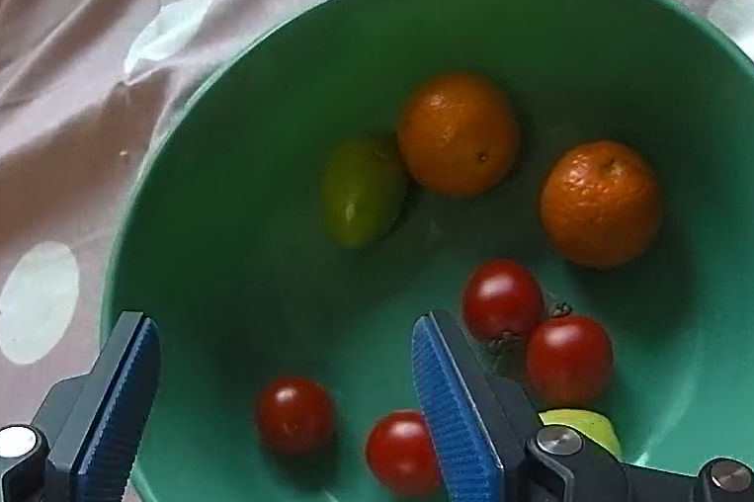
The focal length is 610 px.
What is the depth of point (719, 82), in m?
0.141
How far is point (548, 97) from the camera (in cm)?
20.7
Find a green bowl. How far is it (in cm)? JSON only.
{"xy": [718, 321], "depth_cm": 15.0}
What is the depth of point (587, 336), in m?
0.165
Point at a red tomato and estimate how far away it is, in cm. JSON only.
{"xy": [400, 451], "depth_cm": 17.2}
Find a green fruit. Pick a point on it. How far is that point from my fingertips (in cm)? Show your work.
Where the fingertips would meet: pixel (296, 336), depth: about 12.9 cm
Green fruit: pixel (362, 183), depth: about 22.6 cm
Forward = object depth - fingertip depth = 22.6 - 12.9 = 9.7 cm
Right of the fingertips: about 2.5 cm
Down from the fingertips: about -3.1 cm
Total distance = sqrt(forward^2 + right^2 + down^2) = sqrt(9.7^2 + 2.5^2 + (-3.1)^2) = 10.5 cm
